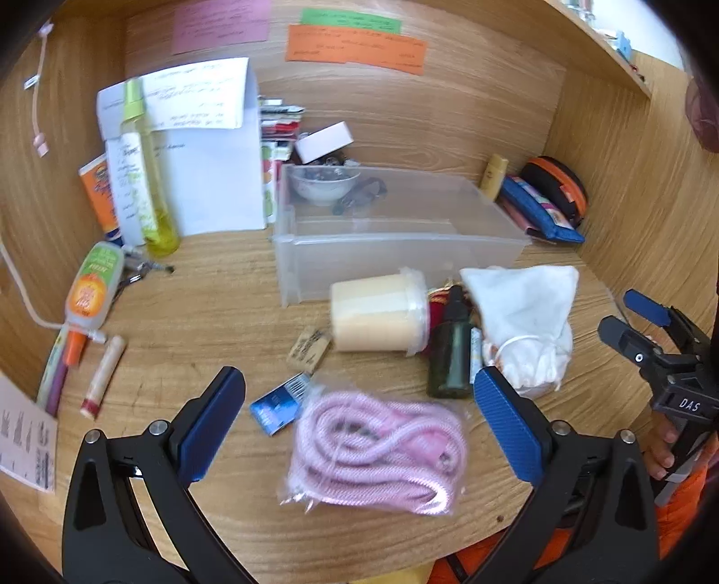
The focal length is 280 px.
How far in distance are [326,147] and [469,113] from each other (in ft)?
0.90

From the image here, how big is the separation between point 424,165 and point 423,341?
1.233 ft

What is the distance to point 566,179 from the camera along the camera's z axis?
35.8 centimetres

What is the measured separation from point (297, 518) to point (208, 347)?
15.2 cm

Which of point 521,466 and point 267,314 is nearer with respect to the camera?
point 521,466

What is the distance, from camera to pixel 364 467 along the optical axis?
139mm

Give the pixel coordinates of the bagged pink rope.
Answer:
[375, 451]

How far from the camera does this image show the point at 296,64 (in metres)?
0.29

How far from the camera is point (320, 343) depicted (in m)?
0.21

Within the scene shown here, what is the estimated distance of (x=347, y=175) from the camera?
0.33 metres

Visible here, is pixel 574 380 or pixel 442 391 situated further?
pixel 574 380

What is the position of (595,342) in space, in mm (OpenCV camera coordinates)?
(307, 67, 261)

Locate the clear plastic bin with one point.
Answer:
(400,269)

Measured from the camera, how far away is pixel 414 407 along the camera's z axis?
0.588 feet

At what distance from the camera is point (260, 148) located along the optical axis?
0.26m

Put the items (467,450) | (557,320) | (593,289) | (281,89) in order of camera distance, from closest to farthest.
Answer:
(467,450) < (557,320) < (281,89) < (593,289)

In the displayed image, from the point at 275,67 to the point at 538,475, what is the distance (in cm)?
46.9

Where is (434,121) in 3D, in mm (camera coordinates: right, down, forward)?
(125, -288, 394)

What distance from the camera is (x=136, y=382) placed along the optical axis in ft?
0.54
